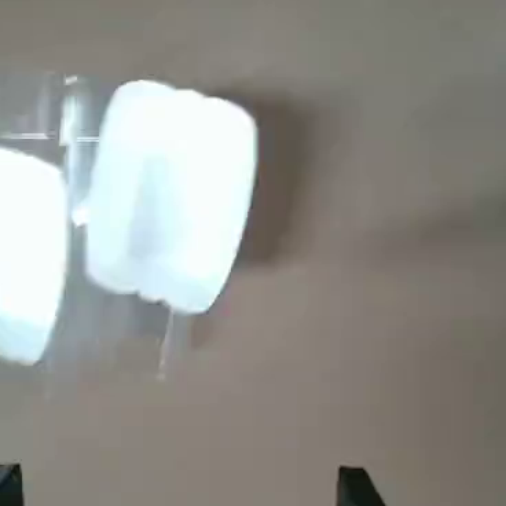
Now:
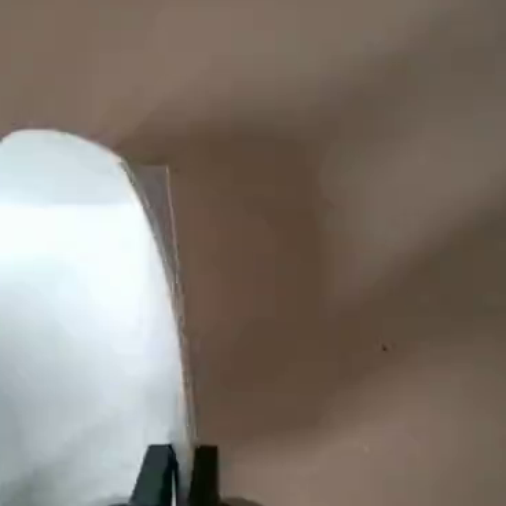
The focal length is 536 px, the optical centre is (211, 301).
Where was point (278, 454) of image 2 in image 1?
[239, 280]
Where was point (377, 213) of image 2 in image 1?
[320, 169]
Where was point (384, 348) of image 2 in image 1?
[305, 236]
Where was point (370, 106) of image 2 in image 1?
[330, 116]
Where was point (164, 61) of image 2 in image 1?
[236, 60]
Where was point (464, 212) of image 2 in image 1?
[358, 179]
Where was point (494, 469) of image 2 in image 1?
[340, 306]
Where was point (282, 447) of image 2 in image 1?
[242, 277]
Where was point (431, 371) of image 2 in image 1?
[324, 252]
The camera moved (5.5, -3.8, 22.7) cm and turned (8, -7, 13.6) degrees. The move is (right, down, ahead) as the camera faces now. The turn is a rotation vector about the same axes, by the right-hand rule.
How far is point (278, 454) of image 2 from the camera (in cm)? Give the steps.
Match in image 1: (239, 280)
Lens distortion: small
Corrected for the turn = (239, 280) rotated by (-8, 7, -13.6) degrees = (308, 341)
Disparity in y = 341 - 454 = -113 px
Pixels from centre = 341 - 301 = 40 px
Depth = (focal length · move down - pixels from centre · move ahead) / disparity = (536 · (-3.8) - 40 · 22.7) / (-113) = (-2036.8 - 908) / (-113) = -2944.8 / (-113) = 26.1 cm
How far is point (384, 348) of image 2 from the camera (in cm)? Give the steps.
Match in image 1: (305, 236)
Lens distortion: small
Corrected for the turn = (305, 236) rotated by (-8, 7, -13.6) degrees = (363, 281)
Disparity in y = 281 - 348 = -67 px
Pixels from centre = 281 - 301 = -20 px
Depth = (focal length · move down - pixels from centre · move ahead) / disparity = (536 · (-3.8) - (-20) · 22.7) / (-67) = (-2036.8 - (-454)) / (-67) = -1582.8 / (-67) = 23.6 cm
